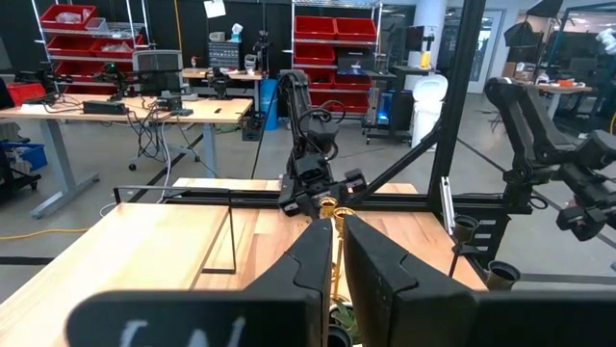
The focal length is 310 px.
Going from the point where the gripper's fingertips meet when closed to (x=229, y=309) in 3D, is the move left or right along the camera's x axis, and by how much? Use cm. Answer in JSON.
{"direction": "left", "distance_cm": 1.9}

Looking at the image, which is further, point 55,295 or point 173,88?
point 173,88

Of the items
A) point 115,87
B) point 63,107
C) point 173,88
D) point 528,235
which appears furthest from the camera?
point 173,88

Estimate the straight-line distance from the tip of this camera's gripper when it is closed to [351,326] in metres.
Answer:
0.353

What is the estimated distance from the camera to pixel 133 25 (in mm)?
4266

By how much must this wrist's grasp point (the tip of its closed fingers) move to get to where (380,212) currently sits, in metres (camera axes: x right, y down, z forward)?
(0.180, 0.079, 0.738)

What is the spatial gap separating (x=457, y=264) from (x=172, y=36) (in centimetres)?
493.9

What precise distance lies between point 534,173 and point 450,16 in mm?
3806

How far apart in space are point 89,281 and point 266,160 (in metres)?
3.075

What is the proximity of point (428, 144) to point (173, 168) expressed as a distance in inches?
112.66

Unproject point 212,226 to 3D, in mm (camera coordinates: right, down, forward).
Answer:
(-156, 80, 494)

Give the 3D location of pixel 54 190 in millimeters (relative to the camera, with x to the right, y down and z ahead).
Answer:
(-2196, 118, 2640)

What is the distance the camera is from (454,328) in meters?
0.039

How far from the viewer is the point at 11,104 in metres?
2.036

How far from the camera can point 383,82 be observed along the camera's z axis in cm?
431.8

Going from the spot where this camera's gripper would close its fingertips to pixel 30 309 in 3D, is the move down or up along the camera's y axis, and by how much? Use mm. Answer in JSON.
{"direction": "down", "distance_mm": 124}

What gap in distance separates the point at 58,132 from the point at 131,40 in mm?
2374

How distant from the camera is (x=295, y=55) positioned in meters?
4.484

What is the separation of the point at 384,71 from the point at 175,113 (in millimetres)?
3148

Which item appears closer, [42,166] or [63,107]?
[63,107]

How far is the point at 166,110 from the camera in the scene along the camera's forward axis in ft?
6.928

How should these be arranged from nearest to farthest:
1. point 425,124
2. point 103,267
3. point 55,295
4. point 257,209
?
point 55,295 < point 103,267 < point 257,209 < point 425,124

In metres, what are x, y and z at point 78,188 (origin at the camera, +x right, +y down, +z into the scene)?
(-1.976, 0.101, 2.625)

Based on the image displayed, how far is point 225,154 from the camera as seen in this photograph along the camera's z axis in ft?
11.495

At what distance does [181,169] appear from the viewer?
3.096 metres

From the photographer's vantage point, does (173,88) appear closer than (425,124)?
Yes

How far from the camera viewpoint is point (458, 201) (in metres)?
0.879
